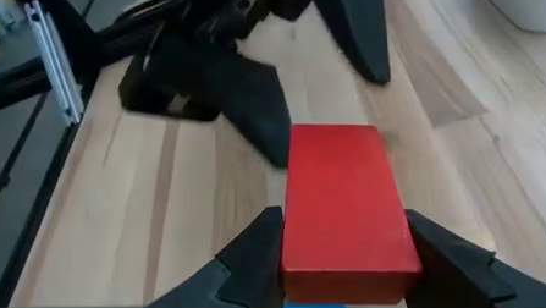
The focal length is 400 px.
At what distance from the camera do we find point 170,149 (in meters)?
0.386

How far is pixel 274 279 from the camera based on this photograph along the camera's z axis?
0.084 metres

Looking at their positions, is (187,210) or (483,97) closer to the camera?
(483,97)

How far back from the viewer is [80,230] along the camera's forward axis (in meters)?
0.363

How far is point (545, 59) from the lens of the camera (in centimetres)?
27.8

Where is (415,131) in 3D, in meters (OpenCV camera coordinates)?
(0.105, -0.017, 0.284)

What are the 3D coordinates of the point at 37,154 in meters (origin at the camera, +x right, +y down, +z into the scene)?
(-0.275, 0.001, 0.485)

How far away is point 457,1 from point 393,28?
6.4 cm

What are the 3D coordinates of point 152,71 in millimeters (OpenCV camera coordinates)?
(-53, -37, 182)

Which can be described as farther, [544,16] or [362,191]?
[544,16]

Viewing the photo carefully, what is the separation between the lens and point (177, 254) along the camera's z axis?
30.0 cm

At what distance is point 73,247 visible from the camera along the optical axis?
13.78 inches

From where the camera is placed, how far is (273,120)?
163 millimetres

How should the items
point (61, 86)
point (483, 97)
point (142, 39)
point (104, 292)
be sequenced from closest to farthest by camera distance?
point (483, 97) < point (104, 292) < point (61, 86) < point (142, 39)

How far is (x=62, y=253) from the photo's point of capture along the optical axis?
35.1 cm

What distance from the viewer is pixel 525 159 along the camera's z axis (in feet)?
0.771

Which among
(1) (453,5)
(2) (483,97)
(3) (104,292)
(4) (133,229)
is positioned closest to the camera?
(2) (483,97)

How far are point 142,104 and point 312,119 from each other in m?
0.162

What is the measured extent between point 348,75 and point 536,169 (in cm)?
17.5

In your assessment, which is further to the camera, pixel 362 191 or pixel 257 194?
pixel 257 194

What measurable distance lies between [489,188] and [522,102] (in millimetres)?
77

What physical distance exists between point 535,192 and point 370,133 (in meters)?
0.159
